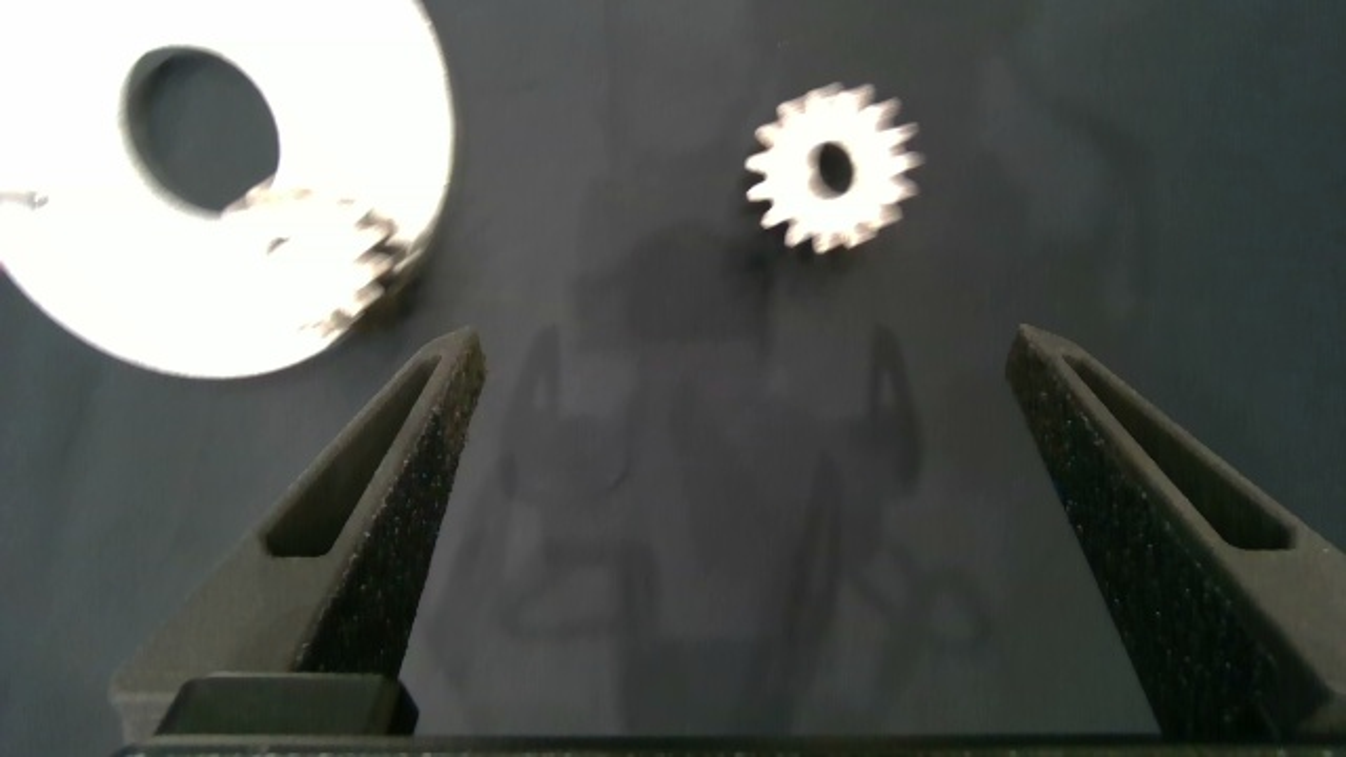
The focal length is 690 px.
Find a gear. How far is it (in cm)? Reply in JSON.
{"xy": [833, 160], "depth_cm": 19.5}
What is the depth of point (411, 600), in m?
0.095
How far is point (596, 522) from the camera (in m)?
0.221
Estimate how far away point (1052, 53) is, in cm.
19.7
